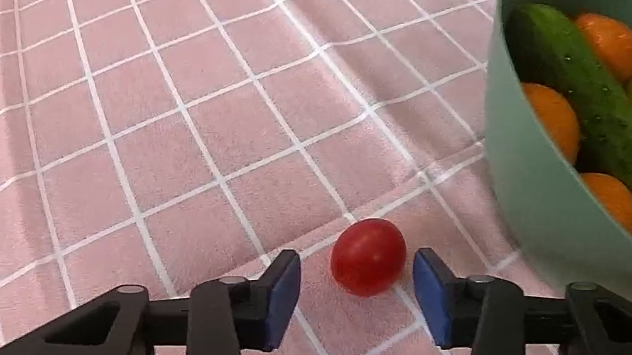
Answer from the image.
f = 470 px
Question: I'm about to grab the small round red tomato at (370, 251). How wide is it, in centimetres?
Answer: 2.9 centimetres

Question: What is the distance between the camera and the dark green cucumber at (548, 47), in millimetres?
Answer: 181 millimetres

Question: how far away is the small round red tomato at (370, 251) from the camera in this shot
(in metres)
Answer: 0.161 metres

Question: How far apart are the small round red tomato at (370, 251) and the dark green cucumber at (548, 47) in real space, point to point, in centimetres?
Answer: 11.0 centimetres

